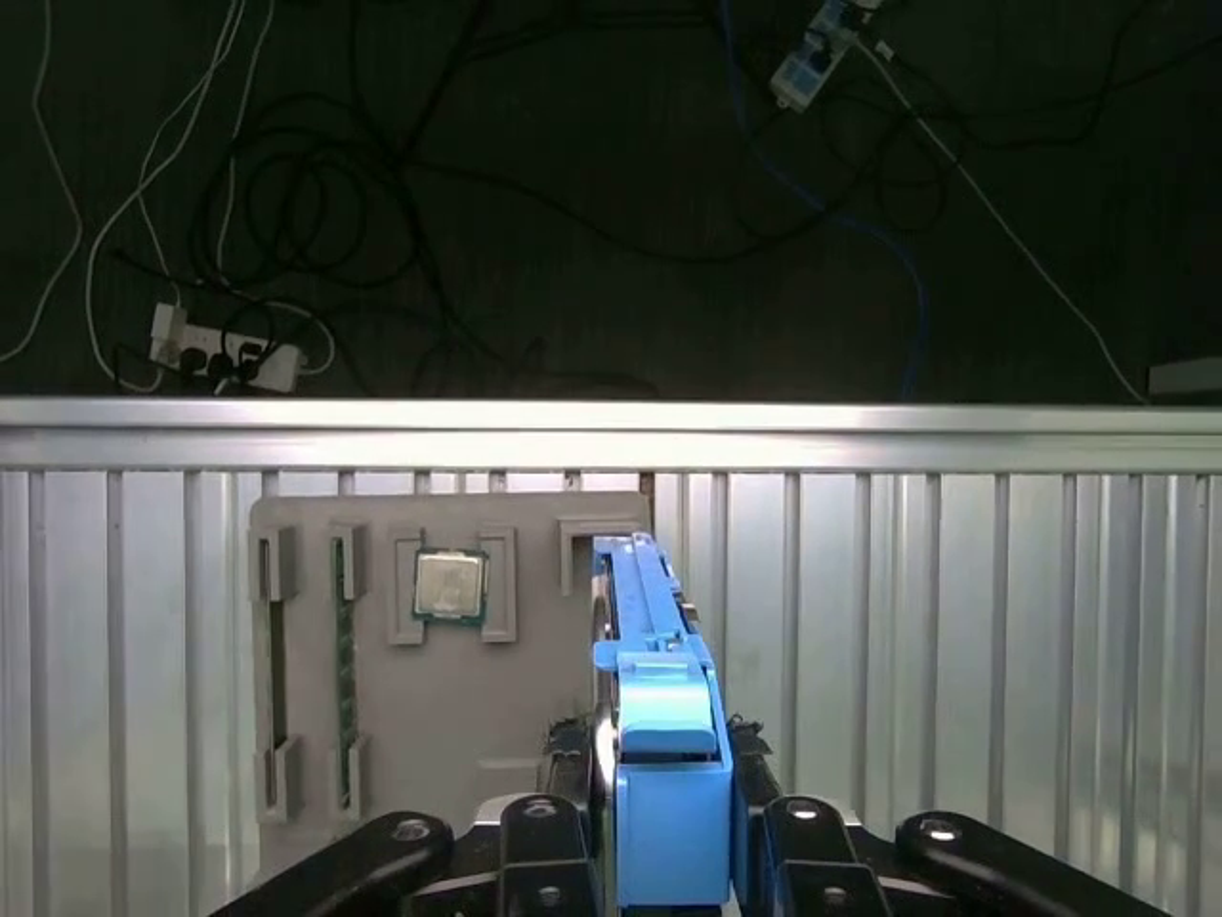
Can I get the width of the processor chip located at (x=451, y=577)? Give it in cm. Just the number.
3.4
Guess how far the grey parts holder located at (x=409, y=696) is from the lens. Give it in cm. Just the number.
39.1
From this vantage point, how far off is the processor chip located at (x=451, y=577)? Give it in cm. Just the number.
37.9
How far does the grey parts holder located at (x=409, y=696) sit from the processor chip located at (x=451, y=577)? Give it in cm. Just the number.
6.9
